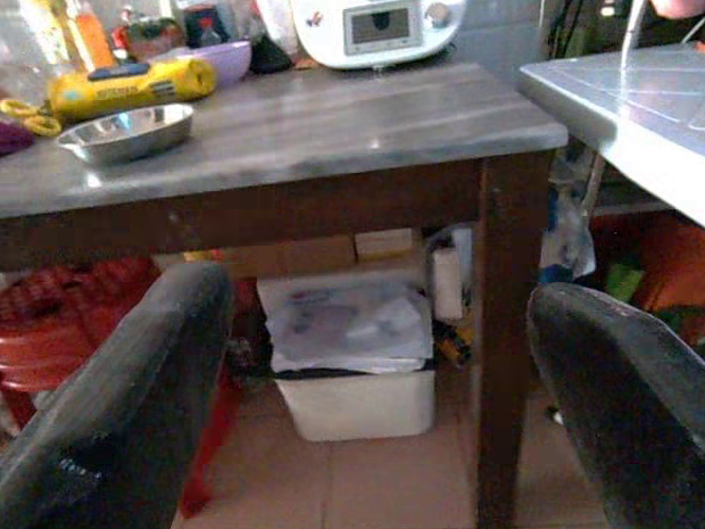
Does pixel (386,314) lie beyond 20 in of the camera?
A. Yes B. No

A.

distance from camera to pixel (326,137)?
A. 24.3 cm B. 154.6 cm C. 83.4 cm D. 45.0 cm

D.

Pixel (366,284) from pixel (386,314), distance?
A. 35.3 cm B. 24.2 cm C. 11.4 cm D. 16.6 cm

C.

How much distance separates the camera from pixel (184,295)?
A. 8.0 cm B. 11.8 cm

A.

